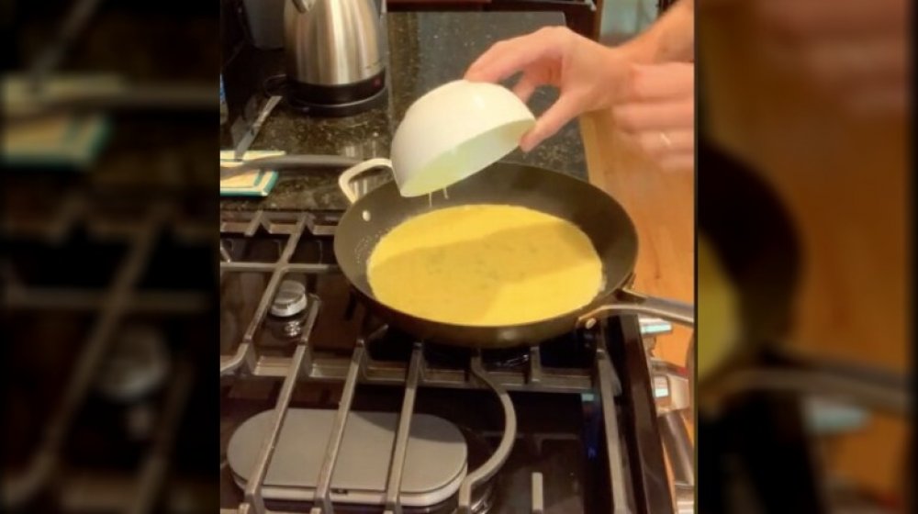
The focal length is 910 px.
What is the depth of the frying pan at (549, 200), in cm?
75.7
